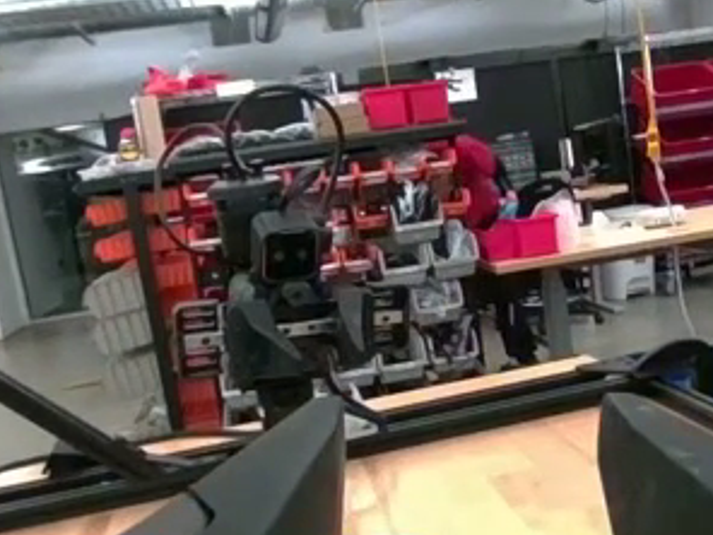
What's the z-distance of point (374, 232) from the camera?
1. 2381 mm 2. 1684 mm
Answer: 1. 2381 mm
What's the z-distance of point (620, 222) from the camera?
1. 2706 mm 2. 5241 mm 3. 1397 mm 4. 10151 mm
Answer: 1. 2706 mm
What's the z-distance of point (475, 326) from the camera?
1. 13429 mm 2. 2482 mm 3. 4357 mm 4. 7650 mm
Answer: 2. 2482 mm
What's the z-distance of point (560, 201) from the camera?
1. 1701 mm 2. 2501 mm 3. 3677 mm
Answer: 2. 2501 mm
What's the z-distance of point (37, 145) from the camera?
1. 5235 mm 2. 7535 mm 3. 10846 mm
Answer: 1. 5235 mm
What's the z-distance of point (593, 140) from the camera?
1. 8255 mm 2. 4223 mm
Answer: 2. 4223 mm
